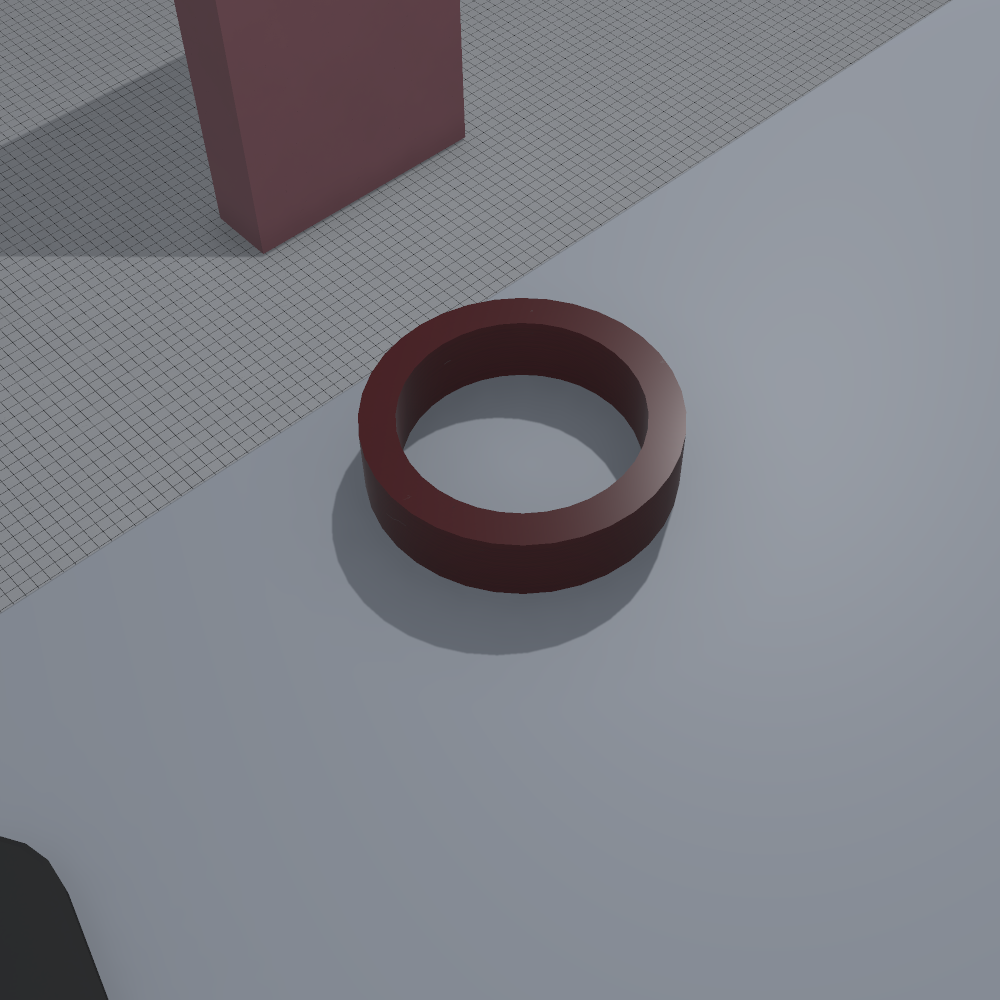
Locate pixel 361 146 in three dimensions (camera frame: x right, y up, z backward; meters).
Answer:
(-0.135, 0.345, -1.431)

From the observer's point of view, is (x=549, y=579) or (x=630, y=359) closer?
(x=549, y=579)

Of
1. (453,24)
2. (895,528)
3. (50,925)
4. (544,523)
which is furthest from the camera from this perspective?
(453,24)

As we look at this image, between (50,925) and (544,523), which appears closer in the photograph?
(50,925)

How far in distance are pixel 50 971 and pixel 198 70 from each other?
1.088m

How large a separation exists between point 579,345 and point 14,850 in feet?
0.732

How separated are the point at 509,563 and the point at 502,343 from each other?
0.284 ft

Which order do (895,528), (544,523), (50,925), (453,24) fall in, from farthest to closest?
(453,24), (895,528), (544,523), (50,925)

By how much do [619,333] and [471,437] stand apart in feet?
0.187

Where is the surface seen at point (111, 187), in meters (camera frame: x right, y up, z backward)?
(-0.396, 0.318, -1.496)

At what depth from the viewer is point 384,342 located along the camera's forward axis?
1.356 metres

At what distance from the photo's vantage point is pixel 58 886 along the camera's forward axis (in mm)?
366

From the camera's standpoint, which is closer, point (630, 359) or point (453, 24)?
point (630, 359)

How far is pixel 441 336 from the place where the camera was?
461 millimetres

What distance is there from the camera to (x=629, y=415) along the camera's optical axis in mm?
466

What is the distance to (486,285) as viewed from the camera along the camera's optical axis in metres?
1.400

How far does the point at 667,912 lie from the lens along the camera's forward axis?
14.54 inches

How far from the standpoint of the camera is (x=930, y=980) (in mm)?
358

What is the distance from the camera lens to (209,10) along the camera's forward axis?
48.23 inches

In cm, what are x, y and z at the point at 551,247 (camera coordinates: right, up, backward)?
(5.0, 24.6, -143.2)

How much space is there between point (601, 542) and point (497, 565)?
0.030 meters

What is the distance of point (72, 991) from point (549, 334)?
0.237 m

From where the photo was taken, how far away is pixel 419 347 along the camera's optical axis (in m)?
0.459
